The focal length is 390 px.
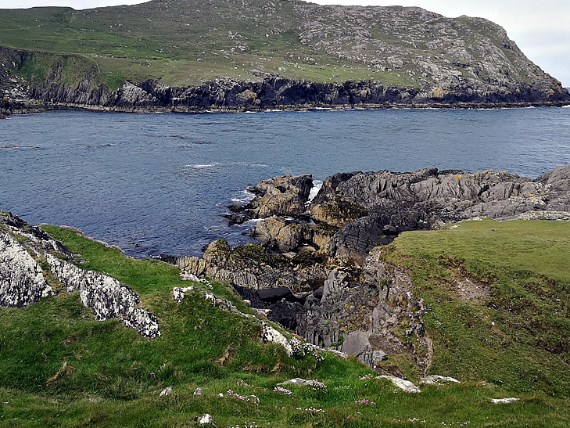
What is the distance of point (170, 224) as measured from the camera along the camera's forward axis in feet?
188

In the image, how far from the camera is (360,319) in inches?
1121

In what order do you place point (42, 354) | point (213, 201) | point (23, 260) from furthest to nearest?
point (213, 201) > point (23, 260) > point (42, 354)

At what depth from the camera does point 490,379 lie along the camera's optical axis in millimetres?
19924

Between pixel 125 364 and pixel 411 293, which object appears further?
pixel 411 293

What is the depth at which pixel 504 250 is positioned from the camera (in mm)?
30506

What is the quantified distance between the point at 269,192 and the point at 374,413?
2111 inches

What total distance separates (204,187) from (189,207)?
11.9 m

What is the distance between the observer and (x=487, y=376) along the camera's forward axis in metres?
20.2

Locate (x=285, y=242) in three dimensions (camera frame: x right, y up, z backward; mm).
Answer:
(121, -3675, -49114)

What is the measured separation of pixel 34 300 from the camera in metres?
19.7

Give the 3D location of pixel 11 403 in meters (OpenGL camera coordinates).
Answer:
(-8.89, -6.16, -12.81)

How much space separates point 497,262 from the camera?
28.5 metres

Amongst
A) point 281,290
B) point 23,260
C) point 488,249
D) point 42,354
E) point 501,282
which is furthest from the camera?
point 281,290

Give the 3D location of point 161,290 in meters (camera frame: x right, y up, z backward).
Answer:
(-6.90, -4.29, -21.86)

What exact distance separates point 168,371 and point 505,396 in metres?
14.5

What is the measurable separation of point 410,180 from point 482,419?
185 ft

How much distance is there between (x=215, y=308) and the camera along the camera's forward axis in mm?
20538

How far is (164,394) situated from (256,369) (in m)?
4.94

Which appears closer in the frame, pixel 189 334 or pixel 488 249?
pixel 189 334

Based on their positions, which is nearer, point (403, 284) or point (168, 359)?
point (168, 359)

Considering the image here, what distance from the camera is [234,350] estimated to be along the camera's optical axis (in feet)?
60.7

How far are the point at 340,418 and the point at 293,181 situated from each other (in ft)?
186
